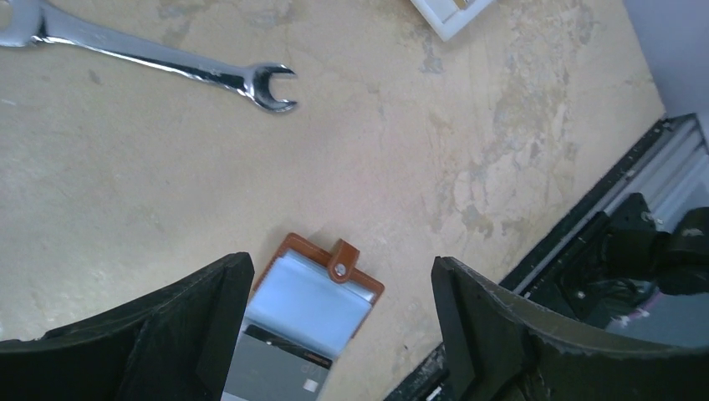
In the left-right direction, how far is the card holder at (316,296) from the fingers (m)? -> left by 0.03 m
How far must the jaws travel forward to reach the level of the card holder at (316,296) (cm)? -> 7 cm
